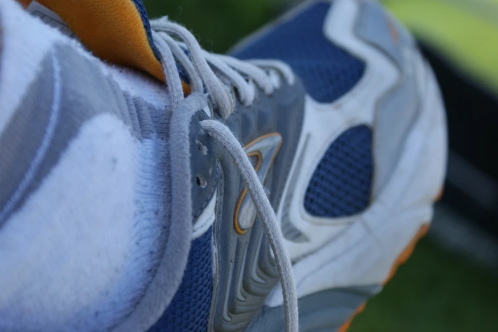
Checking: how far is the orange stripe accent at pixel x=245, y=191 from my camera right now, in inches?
~15.4 inches
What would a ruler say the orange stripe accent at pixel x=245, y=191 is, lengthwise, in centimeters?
~5.0 centimeters
